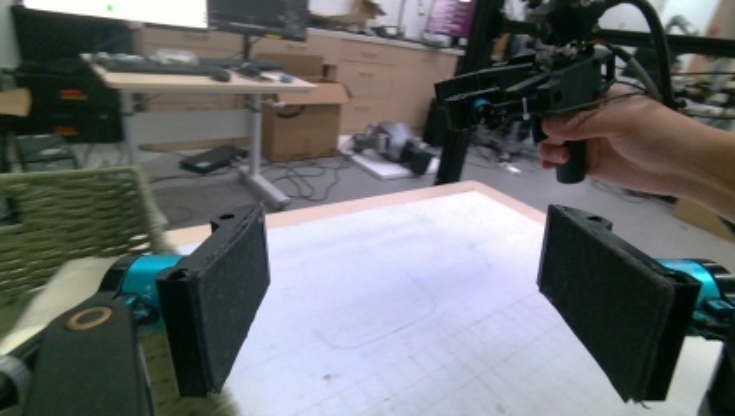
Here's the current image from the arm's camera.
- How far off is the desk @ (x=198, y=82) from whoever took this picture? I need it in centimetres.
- About 140.7 cm.
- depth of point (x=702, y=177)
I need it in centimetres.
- The depth is 26.4 cm.
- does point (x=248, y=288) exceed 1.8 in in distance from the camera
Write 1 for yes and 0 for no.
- 1
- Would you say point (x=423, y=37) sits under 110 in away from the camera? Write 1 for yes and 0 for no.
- 0
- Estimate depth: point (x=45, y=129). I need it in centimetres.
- I'd estimate 229.5 cm.
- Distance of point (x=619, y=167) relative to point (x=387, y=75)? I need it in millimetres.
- Roughly 3062 mm in a straight line.
